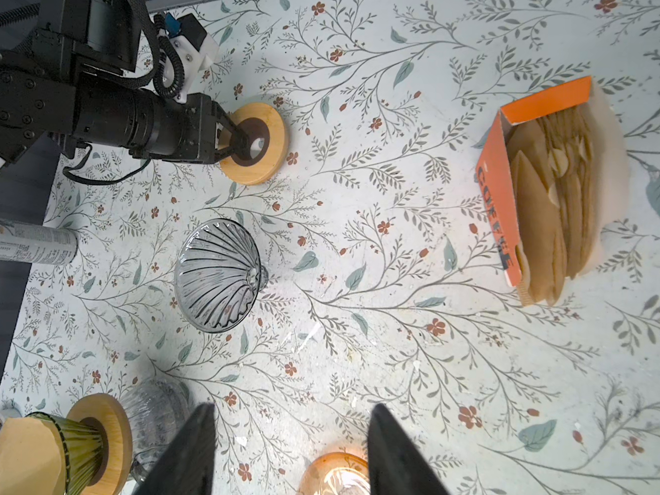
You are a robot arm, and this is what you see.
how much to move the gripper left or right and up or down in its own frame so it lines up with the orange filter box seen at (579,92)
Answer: 0.185 meters to the right, then 0.066 meters up
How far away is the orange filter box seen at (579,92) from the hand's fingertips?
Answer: around 0.255 meters
